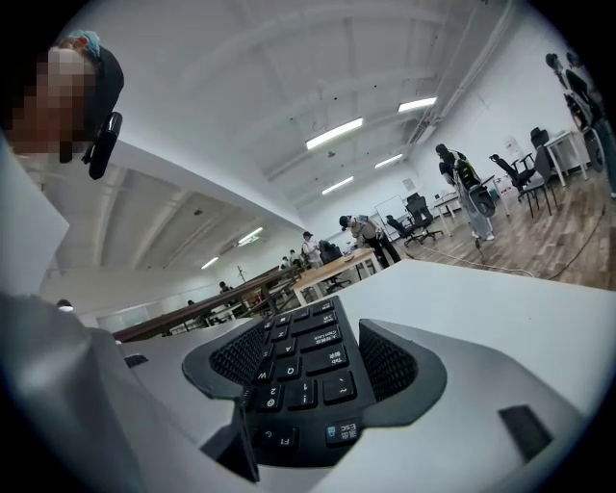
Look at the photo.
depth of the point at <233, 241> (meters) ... 6.1
